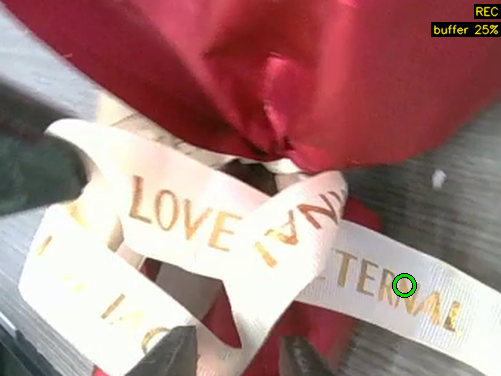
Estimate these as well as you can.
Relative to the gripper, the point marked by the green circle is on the right.
